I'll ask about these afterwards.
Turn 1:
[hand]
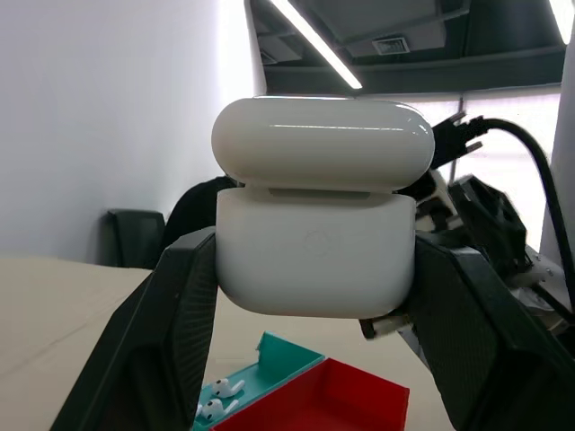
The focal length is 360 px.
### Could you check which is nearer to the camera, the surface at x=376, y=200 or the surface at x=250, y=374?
the surface at x=376, y=200

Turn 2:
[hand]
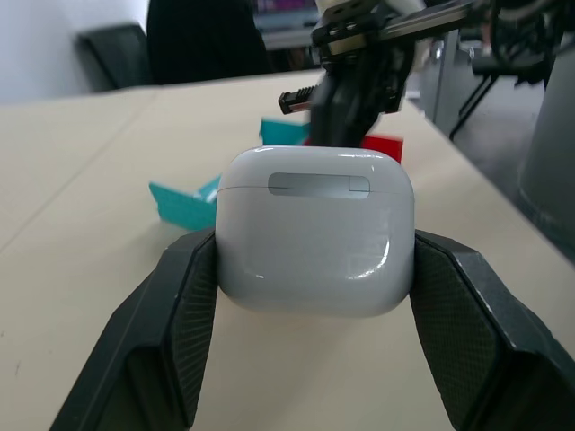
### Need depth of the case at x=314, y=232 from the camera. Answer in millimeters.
around 88mm

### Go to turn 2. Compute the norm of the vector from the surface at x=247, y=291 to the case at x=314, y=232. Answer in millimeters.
around 22mm

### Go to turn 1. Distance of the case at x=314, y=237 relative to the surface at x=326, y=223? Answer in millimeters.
around 4mm

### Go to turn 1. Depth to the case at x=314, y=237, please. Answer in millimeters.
around 86mm

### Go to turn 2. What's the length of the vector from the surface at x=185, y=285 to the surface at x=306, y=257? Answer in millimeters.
around 30mm

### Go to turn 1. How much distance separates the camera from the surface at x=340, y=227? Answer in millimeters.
around 86mm

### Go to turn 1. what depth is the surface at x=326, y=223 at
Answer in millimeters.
around 86mm

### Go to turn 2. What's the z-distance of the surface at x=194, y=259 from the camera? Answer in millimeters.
around 81mm

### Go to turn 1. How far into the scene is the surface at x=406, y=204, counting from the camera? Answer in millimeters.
around 87mm

